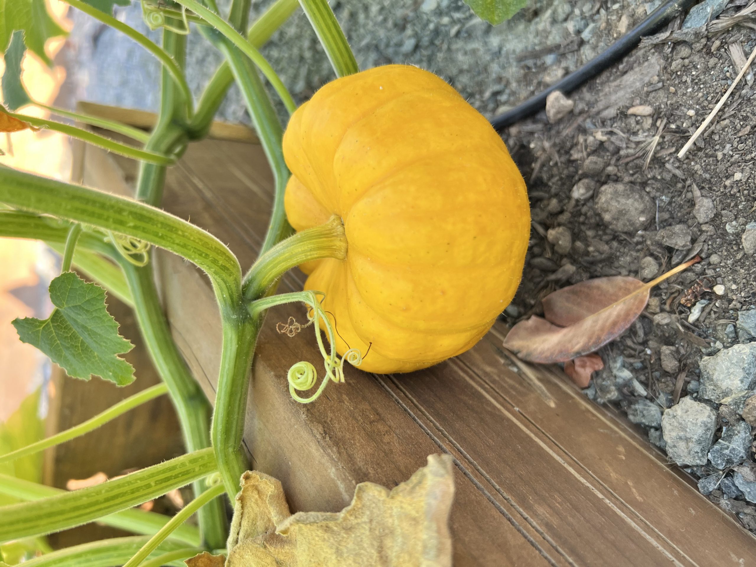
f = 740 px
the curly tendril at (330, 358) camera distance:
12.9 inches
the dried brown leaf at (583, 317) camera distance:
15.8 inches
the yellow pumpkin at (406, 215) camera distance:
12.4 inches
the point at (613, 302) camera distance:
15.5 inches
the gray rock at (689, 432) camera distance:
14.2 inches
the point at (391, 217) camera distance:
12.5 inches
